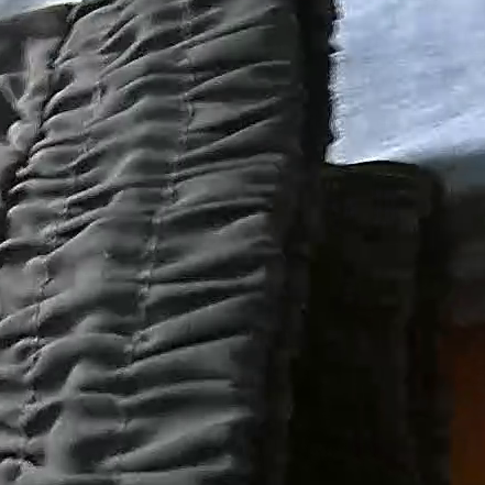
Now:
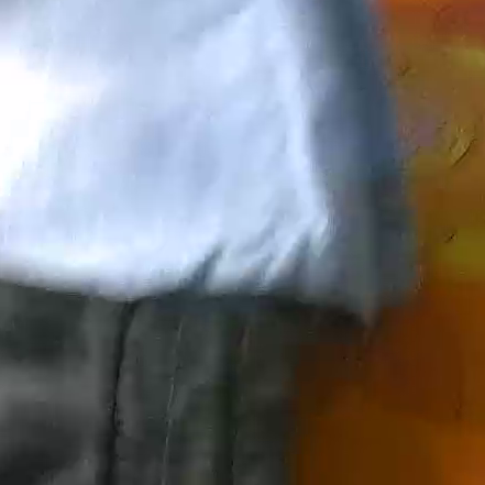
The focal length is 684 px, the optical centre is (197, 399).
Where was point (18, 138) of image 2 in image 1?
hidden
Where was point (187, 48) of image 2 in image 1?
out of view
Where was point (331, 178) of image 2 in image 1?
out of view
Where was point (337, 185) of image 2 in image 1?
out of view
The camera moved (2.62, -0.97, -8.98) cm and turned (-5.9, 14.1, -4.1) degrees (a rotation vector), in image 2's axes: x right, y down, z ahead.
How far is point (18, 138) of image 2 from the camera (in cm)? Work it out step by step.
Match in image 1: hidden, so can't triangulate
Depth by eye ≈ 25.3 cm
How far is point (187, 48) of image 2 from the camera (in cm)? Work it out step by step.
Match in image 1: out of view, so can't triangulate
Depth by eye ≈ 25.7 cm
